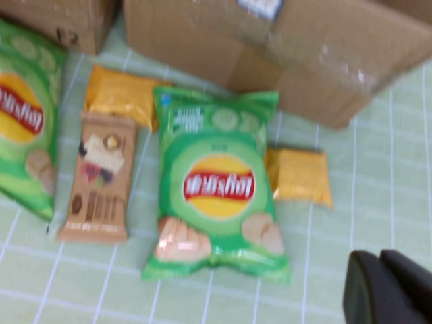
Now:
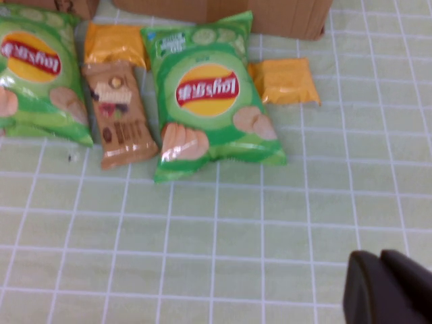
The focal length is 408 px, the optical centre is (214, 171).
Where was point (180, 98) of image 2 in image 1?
[188, 190]
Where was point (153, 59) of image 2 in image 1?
[163, 132]
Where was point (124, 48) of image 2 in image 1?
[130, 107]
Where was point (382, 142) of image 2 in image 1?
hidden
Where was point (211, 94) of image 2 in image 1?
[223, 193]
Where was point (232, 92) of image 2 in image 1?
[246, 195]
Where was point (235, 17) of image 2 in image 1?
[260, 95]
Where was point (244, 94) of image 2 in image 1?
[258, 198]
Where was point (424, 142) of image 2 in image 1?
[429, 269]
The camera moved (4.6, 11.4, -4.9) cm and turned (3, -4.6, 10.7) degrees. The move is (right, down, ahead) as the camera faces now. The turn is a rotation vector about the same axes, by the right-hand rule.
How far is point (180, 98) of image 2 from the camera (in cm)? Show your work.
Same point in image 1: (188, 190)
Lens distortion: small
With the camera's turn undone = (188, 190) rotated by (-3, 4.6, -10.7) degrees = (227, 213)
Shift in y = 213 - 98 = 115 px
Pixels from centre = 213 - 171 = 42 px
Depth = (focal length * move down - pixels from centre * move ahead) / shift = (408 * 11.4 - 42 * (-4.9)) / 115 = (4651.2 - (-205.8)) / 115 = 4857 / 115 = 42.2 cm
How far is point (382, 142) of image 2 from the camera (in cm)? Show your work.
Same point in image 1: hidden, so can't triangulate
Depth by eye: about 46.8 cm
